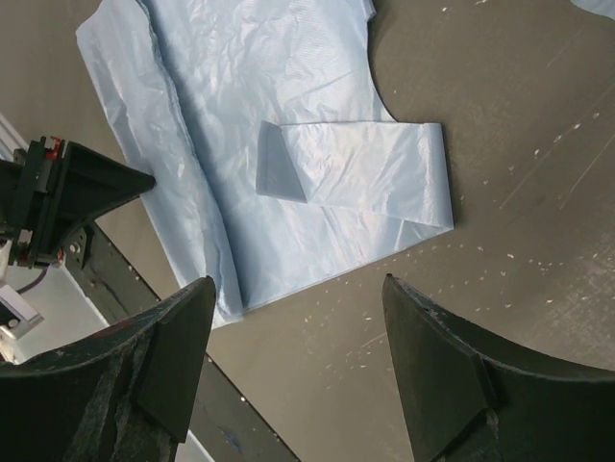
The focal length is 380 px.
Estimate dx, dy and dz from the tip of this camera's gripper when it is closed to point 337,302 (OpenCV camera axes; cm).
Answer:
(2.7, 3.1, 13.5)

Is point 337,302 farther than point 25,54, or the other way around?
point 25,54

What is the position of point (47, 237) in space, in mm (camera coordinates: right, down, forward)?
(-197, 2, 283)

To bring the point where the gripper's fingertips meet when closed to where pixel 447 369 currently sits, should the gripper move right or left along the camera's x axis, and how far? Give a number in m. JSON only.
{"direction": "right", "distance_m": 0.035}

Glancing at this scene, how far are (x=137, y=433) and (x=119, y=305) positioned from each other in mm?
441

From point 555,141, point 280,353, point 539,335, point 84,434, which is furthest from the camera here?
point 280,353

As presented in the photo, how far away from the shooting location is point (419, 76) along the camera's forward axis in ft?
0.698

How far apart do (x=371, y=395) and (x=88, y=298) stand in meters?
0.422

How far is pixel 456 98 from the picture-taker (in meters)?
0.205

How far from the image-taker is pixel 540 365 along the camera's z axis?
0.068 metres

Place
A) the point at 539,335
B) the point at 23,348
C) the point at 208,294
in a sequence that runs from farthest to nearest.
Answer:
the point at 23,348, the point at 539,335, the point at 208,294

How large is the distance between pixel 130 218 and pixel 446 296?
34.4 centimetres

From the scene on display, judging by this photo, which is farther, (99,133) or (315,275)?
(99,133)

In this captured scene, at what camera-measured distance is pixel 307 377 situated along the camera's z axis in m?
0.322

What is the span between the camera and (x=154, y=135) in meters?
0.358

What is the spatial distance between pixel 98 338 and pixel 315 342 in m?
0.236

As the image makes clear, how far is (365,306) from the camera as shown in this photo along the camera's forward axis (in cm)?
27.1

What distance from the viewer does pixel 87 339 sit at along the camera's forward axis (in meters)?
0.086

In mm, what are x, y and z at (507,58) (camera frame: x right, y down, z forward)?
(101, -88, 187)

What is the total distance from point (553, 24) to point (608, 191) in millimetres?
83

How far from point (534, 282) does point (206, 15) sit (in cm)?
29.4

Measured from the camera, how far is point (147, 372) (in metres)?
0.084

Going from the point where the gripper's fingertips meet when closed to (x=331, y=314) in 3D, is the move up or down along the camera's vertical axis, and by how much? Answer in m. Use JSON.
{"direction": "down", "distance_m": 0.041}

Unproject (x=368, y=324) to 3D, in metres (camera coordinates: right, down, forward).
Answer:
(0.044, 0.066, 0.273)

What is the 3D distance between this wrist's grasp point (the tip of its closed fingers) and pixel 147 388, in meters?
0.074

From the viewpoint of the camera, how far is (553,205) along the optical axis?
0.191m

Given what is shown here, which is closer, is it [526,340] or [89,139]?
[526,340]
